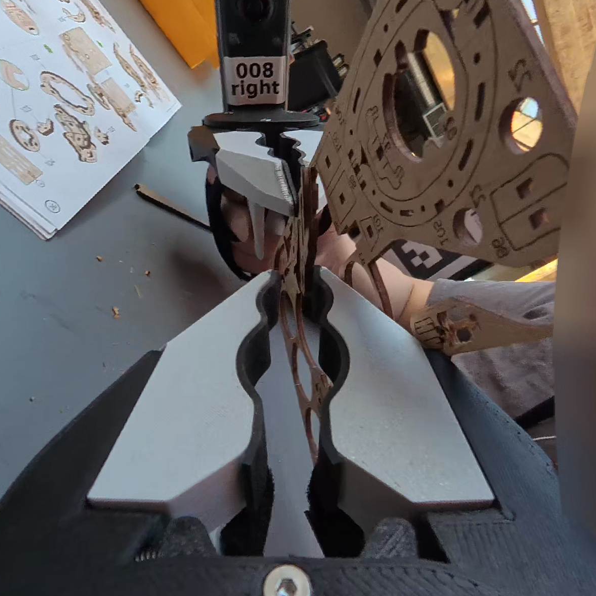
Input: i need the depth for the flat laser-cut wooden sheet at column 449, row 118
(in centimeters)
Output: 8 centimeters
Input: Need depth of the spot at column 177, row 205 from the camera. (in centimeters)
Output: 29 centimeters
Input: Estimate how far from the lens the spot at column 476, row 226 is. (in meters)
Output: 0.09 meters
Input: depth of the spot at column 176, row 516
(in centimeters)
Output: 6 centimeters
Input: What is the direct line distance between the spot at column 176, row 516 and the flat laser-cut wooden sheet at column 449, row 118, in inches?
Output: 3 inches
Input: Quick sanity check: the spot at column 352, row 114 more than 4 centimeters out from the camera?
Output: yes
